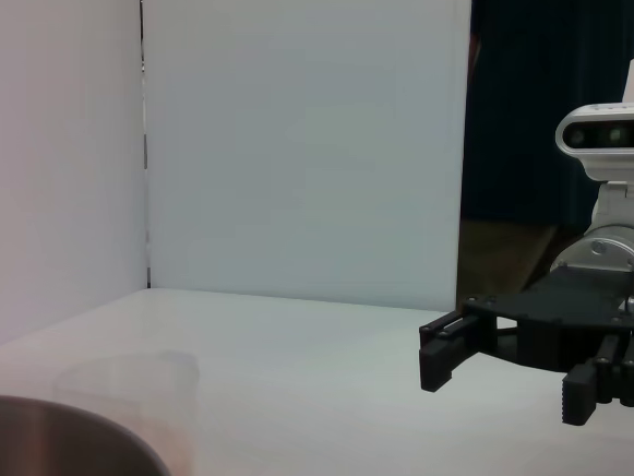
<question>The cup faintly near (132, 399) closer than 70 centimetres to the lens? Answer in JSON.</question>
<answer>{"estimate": true}</answer>
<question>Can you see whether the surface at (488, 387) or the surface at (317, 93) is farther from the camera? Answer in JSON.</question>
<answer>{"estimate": "surface at (317, 93)"}</answer>
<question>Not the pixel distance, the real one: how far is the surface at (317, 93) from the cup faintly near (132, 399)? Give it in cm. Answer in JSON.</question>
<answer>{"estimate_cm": 42.9}</answer>
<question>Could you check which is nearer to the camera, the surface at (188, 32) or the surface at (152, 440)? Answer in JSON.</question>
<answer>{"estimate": "surface at (152, 440)"}</answer>
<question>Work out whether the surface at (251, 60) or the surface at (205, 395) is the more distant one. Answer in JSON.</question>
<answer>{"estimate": "surface at (251, 60)"}</answer>
